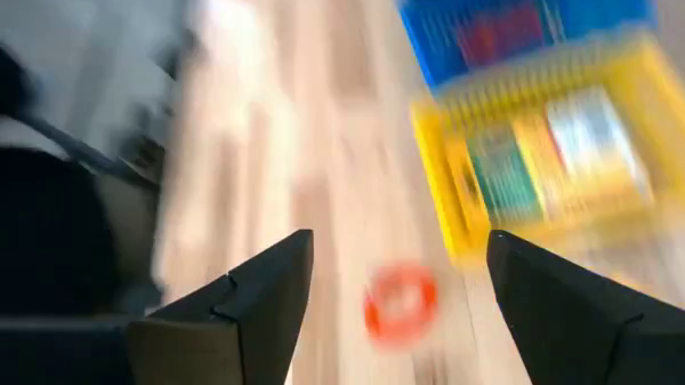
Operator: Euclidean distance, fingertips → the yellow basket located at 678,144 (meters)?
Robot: About 0.208 m from the yellow basket located at 678,144.
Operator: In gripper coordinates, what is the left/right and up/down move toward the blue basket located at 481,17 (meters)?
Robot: The in-plane displacement from the gripper axis to the blue basket located at 481,17 amounts to 0.093 m to the right and 0.076 m up.
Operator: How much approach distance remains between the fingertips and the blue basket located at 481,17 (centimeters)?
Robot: Approximately 26.8 cm.
